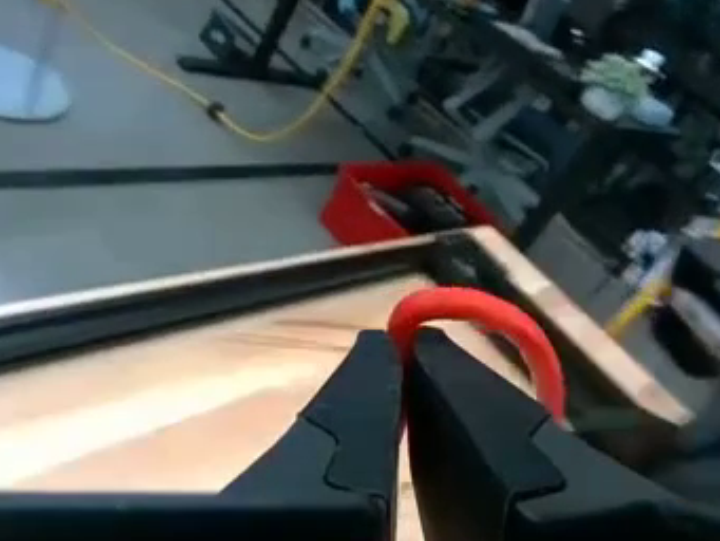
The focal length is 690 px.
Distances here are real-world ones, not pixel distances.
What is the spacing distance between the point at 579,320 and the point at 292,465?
0.653 metres

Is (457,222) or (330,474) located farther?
(457,222)

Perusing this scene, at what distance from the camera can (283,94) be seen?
3.004m

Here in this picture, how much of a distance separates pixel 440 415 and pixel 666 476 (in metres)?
0.180

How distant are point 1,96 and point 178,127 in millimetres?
580

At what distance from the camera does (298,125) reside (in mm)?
2819

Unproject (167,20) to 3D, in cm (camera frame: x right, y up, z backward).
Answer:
(-86.9, 112.9, -299.3)

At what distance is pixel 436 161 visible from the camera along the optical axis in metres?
3.003

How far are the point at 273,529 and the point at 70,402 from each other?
33.2 centimetres

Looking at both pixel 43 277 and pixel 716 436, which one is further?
pixel 43 277

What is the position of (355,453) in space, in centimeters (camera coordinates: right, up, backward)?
(-0.1, -1.7, -6.7)

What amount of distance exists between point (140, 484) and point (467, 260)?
38.2 centimetres

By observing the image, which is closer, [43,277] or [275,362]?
[275,362]

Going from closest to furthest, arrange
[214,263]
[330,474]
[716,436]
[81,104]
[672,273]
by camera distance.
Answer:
[330,474], [716,436], [672,273], [214,263], [81,104]

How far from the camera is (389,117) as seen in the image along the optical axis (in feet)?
11.193

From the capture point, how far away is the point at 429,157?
3.011m

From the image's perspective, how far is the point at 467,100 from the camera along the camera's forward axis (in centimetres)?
285.2

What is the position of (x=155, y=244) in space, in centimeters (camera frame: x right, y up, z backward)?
(-54.2, 7.0, -177.6)

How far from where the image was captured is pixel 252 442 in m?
0.372

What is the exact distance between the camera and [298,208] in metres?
2.307

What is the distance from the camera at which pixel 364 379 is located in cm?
8.5

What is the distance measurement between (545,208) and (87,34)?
5.850 feet

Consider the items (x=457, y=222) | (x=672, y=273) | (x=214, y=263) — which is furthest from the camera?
(x=457, y=222)
